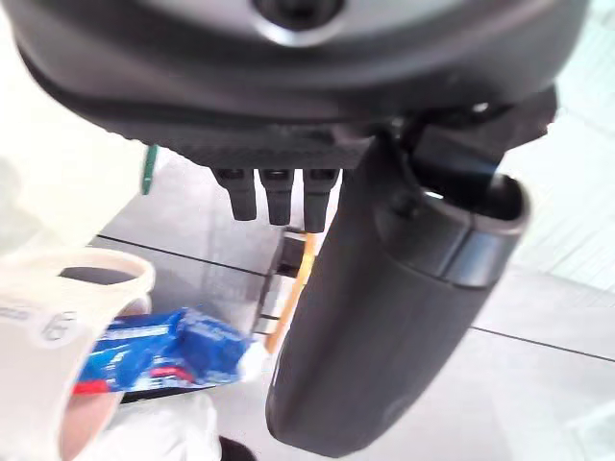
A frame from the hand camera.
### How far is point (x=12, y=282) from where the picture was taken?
Looks like 13 centimetres.

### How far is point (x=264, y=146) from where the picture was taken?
Looks like 7 centimetres.

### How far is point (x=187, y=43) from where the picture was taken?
Looks like 4 centimetres.

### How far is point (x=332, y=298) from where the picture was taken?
Looks like 6 centimetres.

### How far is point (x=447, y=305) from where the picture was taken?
Looks like 5 centimetres.

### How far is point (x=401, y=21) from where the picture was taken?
Looks like 4 centimetres.

